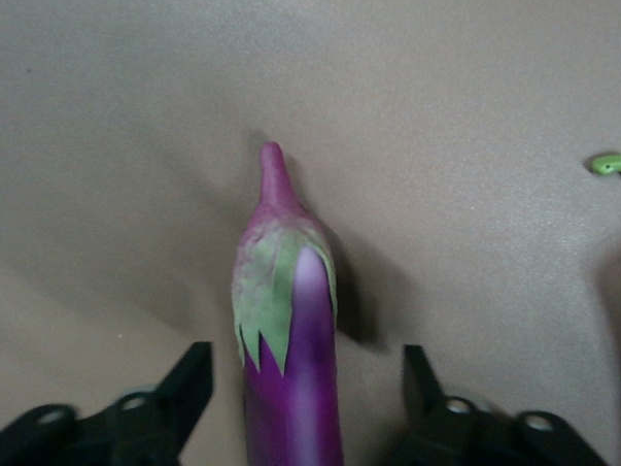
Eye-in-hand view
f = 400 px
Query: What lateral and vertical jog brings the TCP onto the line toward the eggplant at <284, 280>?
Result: Centering the claw on the eggplant at <284, 280> means moving it 5 mm left and 47 mm up.
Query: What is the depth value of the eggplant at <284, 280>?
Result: From the lens, the eggplant at <284, 280> is about 127 mm away.
